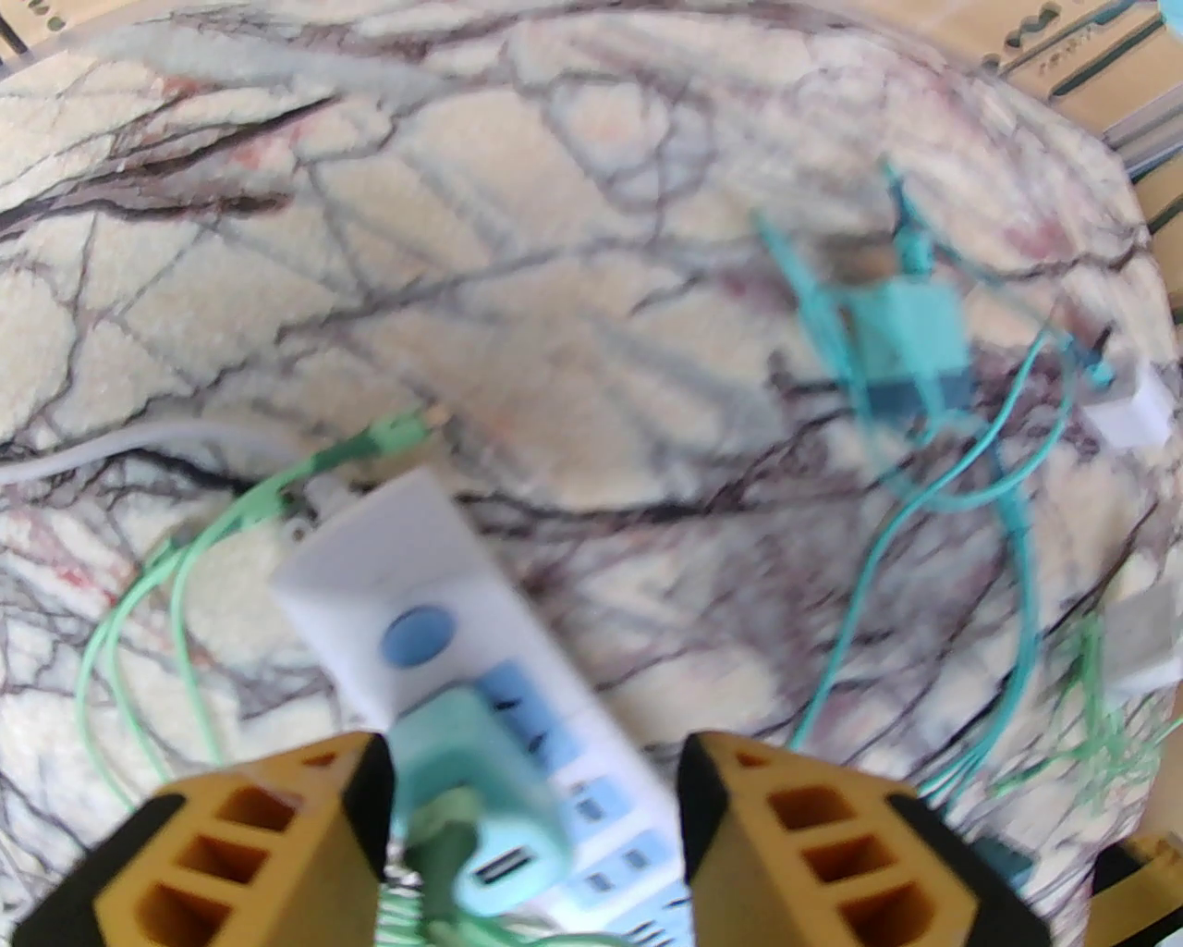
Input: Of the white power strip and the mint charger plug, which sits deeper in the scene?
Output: The white power strip.
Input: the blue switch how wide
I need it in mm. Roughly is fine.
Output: About 13 mm.
